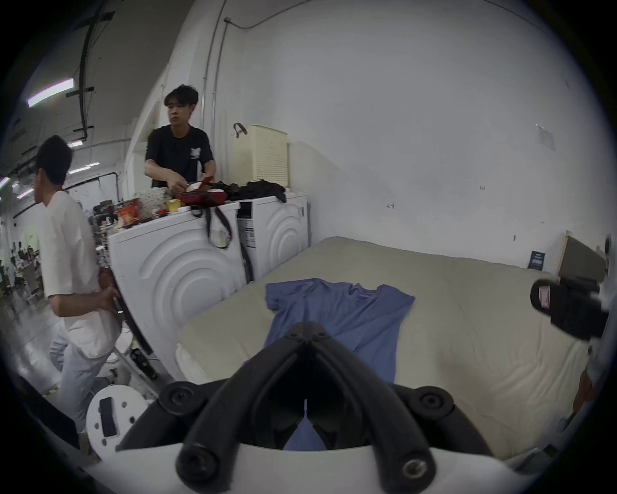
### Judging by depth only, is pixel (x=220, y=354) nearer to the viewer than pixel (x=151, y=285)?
Yes

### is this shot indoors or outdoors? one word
indoors

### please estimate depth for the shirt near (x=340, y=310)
Approx. 56.7 cm

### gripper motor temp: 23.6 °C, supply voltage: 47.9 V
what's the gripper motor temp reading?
23.6 °C

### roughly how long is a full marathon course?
about 42.2 km

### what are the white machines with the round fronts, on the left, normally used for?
washing or drying clothes

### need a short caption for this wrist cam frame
Blue T-shirt laid out before a gripper

